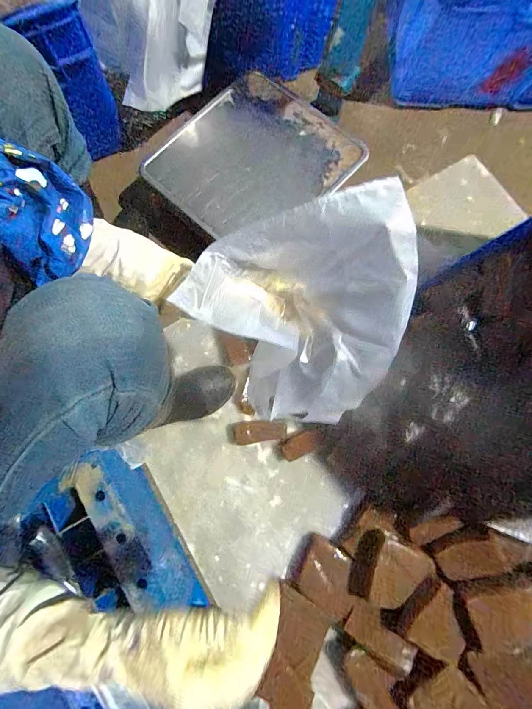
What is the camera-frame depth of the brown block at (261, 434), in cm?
63.6
